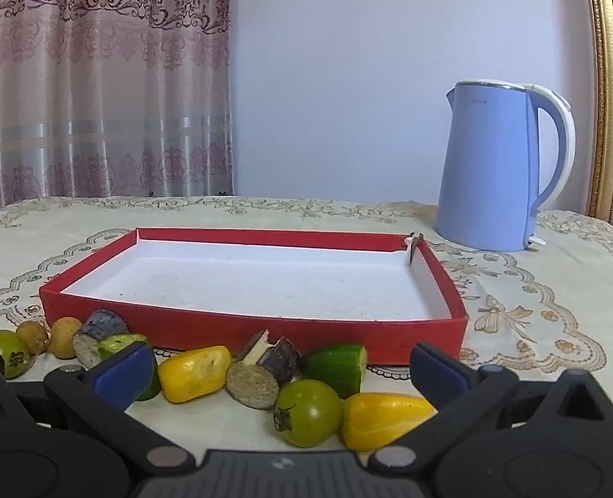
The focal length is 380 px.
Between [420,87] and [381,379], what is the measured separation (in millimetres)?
1063

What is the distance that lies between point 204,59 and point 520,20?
3.573 feet

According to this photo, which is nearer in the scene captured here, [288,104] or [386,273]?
[386,273]

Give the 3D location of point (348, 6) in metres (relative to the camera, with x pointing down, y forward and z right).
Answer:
(-0.798, 1.102, 0.149)

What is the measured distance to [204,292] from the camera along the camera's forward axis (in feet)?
1.127

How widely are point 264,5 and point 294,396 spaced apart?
56.43 inches

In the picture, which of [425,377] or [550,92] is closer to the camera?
[425,377]

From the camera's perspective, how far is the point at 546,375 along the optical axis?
22.2cm

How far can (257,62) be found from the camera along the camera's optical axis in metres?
1.309

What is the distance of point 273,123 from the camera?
4.442 feet

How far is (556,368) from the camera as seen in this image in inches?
9.40

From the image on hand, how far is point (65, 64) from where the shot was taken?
2.877 feet

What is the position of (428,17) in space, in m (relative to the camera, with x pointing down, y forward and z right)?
(-0.696, 0.987, 0.378)

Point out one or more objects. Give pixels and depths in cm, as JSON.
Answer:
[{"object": "blue electric kettle", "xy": [500, 167], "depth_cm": 46.9}, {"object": "shallow red box", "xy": [252, 324], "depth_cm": 23.6}, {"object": "eggplant chunk", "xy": [254, 381], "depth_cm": 20.4}]

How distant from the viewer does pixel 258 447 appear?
181mm

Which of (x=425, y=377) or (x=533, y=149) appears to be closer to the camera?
(x=425, y=377)

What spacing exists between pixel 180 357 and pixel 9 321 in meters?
0.201

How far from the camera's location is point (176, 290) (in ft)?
1.128
